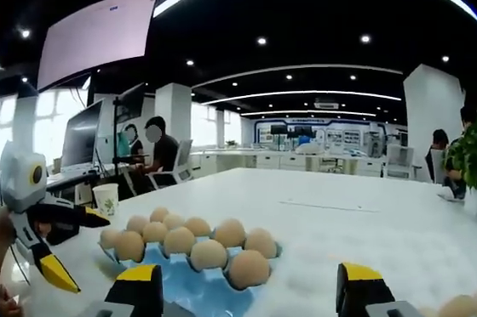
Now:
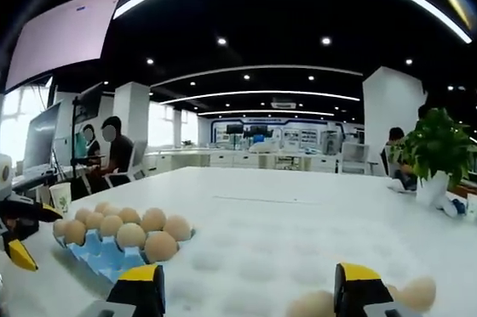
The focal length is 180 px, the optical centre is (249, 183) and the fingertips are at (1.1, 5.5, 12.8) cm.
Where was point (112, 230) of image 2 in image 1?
[182, 246]
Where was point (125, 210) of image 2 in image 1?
[192, 220]
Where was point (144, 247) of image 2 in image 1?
[226, 267]
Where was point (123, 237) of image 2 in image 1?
[199, 256]
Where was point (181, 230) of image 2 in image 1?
[265, 246]
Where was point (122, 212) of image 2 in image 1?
[189, 223]
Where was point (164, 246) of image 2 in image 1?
[252, 267]
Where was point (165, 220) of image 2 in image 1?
[245, 234]
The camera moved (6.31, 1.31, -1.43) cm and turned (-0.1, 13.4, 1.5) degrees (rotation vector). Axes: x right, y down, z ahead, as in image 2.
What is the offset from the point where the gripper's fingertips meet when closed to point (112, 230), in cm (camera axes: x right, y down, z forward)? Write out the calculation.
In image 1: (182, 246)
Lens distortion: too large to triangulate
Depth by eye ~ 18.3 cm
Right of the camera ~ -18.1 cm
Down from the camera ~ 6.3 cm
Offset = (right, down, depth) - fingertips = (-18.1, 6.3, 18.3) - (1.1, 5.5, 12.8) = (-19.2, 0.8, 5.5) cm
Between the fingers? no
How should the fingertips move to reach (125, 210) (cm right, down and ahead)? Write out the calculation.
In image 1: (192, 220)
Lens distortion: too large to triangulate
Depth by eye ~ 23.3 cm
Right of the camera ~ -19.5 cm
Down from the camera ~ 4.2 cm
Offset = (right, down, depth) - fingertips = (-19.5, 4.2, 23.3) - (1.1, 5.5, 12.8) = (-20.6, -1.3, 10.5) cm
Between the fingers? no
